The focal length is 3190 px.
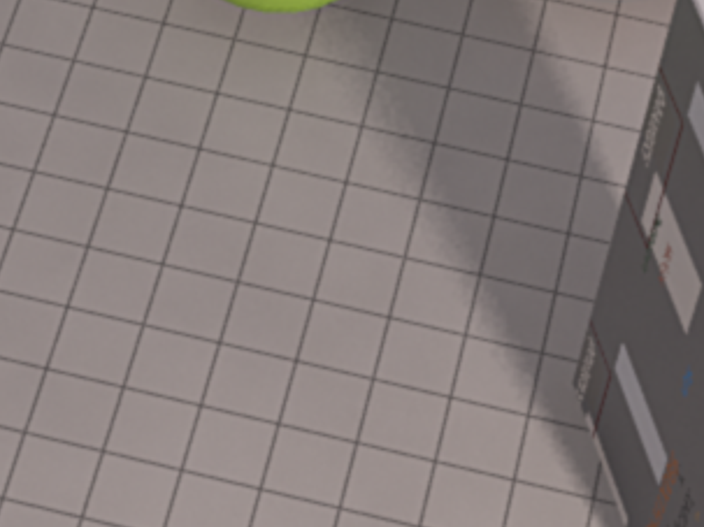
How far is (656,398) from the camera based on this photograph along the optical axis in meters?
0.846

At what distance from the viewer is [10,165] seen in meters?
0.945

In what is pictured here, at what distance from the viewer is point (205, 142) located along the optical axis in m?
0.957

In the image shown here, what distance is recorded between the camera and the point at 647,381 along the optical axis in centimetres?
85.1

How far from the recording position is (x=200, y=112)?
96.4 centimetres
